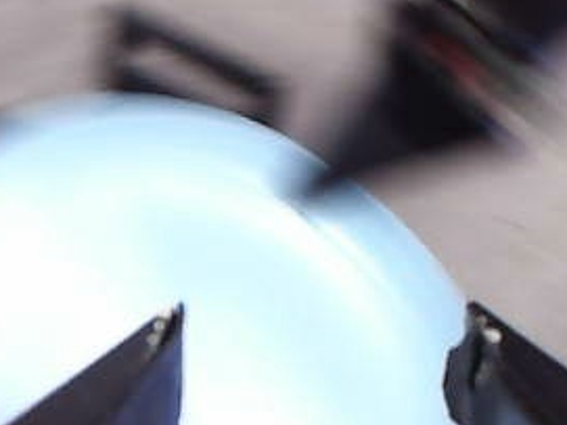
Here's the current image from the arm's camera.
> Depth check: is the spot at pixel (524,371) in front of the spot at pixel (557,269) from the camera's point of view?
Yep
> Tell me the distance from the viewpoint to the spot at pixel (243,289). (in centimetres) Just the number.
31.8
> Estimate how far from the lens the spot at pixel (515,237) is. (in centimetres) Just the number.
55.5
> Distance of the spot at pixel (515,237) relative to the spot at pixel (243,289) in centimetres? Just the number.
28.1
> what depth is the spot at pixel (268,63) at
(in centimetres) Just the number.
63.6
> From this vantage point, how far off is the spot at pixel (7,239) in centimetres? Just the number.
29.4
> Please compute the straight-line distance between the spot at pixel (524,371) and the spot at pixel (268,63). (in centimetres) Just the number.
54.3
